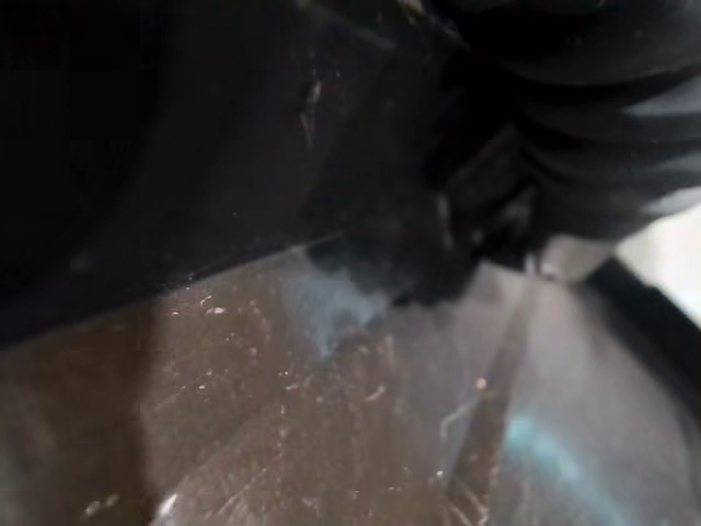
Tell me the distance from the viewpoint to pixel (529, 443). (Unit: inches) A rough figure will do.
Around 3in.

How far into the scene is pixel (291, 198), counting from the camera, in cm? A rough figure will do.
Around 6cm.

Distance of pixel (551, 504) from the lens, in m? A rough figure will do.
Around 0.07m.

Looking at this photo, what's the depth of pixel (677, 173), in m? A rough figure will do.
Around 0.10m.

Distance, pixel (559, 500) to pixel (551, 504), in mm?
Around 3mm.

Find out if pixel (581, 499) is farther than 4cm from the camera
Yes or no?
Yes.

